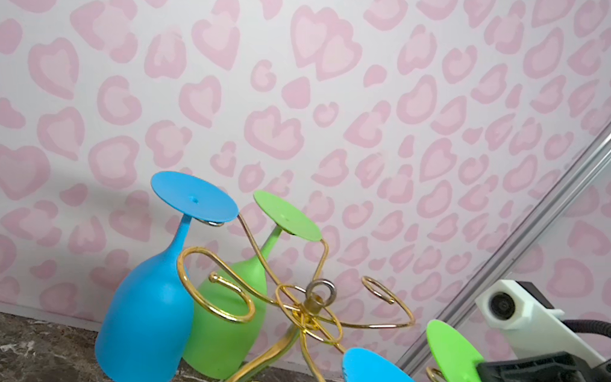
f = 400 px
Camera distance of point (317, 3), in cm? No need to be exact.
55 centimetres
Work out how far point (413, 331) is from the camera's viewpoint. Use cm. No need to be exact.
97 centimetres
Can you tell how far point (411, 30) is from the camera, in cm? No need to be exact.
63 centimetres
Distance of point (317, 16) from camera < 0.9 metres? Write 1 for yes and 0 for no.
1
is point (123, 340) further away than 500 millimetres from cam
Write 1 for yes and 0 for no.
0
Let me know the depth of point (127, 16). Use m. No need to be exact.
0.44 metres
